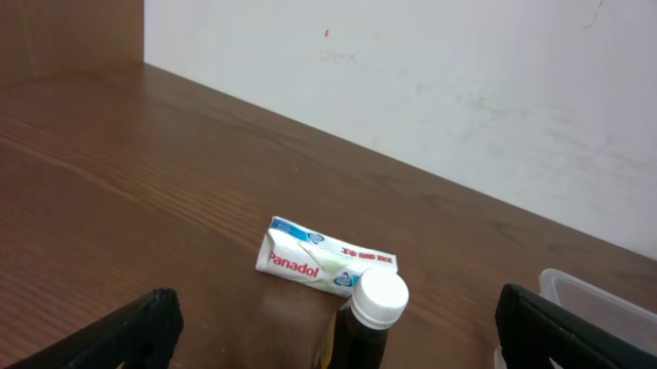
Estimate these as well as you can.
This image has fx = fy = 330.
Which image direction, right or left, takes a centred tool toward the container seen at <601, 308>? right
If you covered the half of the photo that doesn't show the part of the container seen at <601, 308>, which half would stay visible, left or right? right
